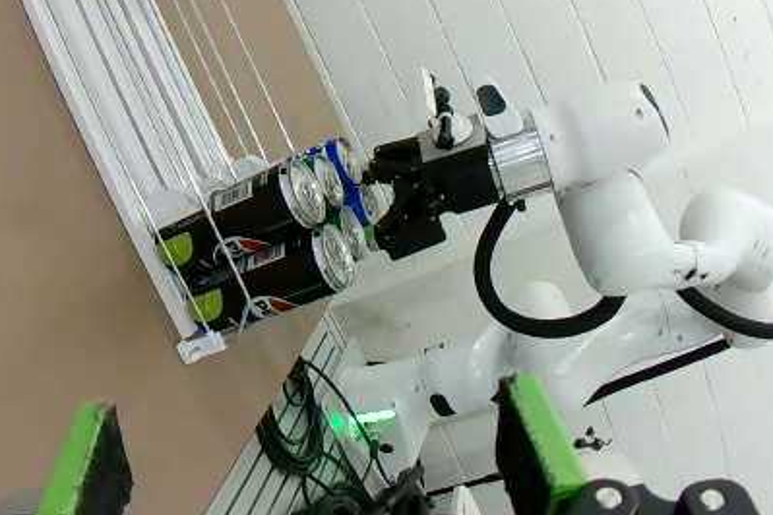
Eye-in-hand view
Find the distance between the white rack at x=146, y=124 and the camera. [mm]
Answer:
624 millimetres
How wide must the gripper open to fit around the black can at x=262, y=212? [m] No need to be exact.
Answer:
0.05 metres
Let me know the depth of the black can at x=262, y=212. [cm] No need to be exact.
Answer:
53 centimetres
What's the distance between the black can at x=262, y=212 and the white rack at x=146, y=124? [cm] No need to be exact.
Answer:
17 centimetres
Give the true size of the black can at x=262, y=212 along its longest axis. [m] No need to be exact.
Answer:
0.14 metres
